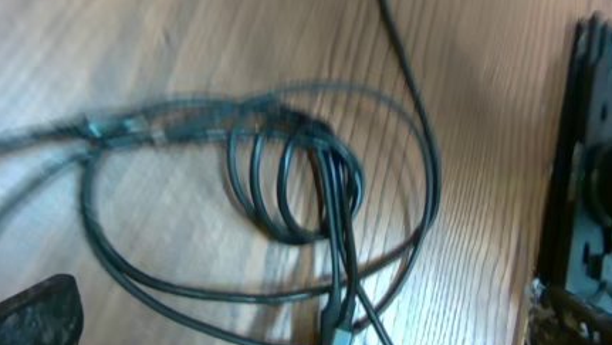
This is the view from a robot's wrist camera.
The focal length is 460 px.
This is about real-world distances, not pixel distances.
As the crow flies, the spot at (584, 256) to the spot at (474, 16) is 7.4 in.
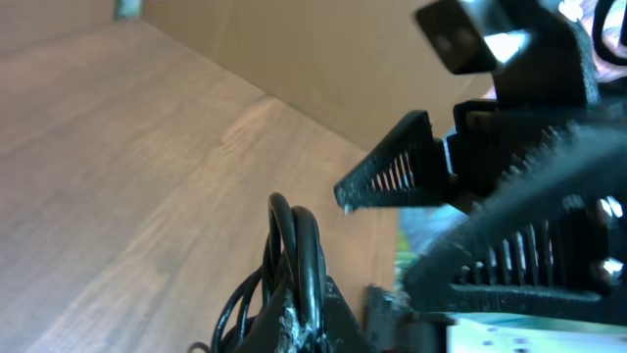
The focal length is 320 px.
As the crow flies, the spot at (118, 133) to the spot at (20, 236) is 8.6 in.
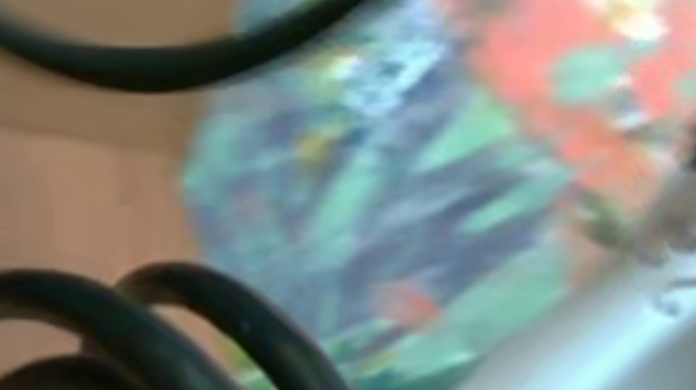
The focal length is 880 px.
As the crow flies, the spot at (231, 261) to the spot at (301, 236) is 3.2 in.
